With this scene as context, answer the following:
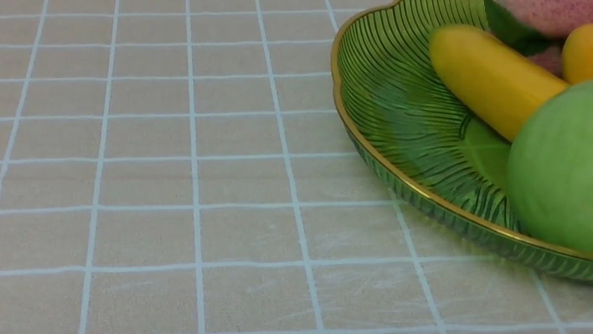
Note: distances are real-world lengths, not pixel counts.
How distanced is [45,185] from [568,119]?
0.716 feet

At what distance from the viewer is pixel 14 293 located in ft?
0.916

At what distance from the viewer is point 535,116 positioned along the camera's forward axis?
1.040ft

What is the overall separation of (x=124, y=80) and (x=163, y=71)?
23 millimetres

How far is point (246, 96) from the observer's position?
15.95 inches

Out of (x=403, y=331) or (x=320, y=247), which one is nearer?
(x=403, y=331)

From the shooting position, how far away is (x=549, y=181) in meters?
0.296

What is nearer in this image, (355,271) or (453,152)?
(355,271)

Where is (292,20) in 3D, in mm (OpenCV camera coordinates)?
(-3, -91, 481)

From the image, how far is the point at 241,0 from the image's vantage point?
0.497 metres

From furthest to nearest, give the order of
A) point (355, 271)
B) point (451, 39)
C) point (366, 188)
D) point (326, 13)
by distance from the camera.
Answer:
point (326, 13)
point (451, 39)
point (366, 188)
point (355, 271)

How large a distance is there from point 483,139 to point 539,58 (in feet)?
0.219

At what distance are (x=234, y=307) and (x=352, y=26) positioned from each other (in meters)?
0.179

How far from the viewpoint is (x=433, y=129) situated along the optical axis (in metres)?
0.392

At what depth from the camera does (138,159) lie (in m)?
0.354

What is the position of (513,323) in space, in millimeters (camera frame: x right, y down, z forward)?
(81, 59, 292)

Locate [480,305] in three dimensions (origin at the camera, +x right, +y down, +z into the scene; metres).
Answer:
(0.070, 0.053, 0.298)

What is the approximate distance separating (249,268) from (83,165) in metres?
0.101

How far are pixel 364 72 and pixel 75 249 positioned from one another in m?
0.179

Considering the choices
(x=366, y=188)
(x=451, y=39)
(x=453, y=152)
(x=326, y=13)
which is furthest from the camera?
(x=326, y=13)

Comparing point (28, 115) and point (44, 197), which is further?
point (28, 115)

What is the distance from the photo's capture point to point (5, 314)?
27.0 cm

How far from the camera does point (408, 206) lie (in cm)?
34.3
